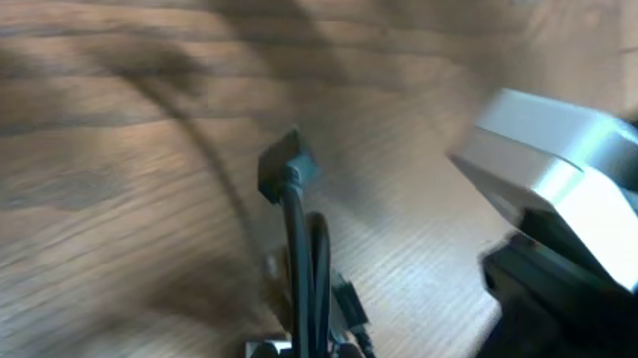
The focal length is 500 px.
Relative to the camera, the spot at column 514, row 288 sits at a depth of 0.158 meters.
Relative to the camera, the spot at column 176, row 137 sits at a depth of 0.164 meters.
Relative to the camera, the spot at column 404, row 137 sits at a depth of 0.282 meters.
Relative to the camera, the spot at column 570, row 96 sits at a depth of 0.583 meters.
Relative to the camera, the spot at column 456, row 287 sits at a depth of 0.332 meters.
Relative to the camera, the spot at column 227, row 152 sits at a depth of 0.181 meters.
